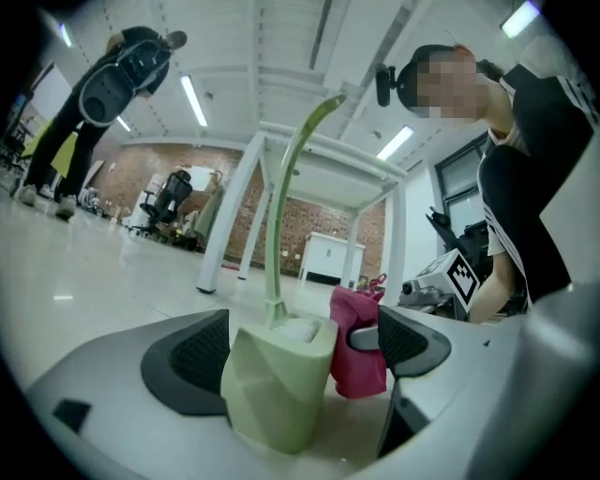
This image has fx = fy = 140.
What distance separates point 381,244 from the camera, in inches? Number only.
119.9
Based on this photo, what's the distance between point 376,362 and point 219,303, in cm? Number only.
42.9
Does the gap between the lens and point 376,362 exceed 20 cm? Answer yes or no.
No
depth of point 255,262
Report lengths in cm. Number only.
245.2
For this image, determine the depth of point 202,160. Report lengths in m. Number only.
2.586
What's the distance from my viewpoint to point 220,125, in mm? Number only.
2481
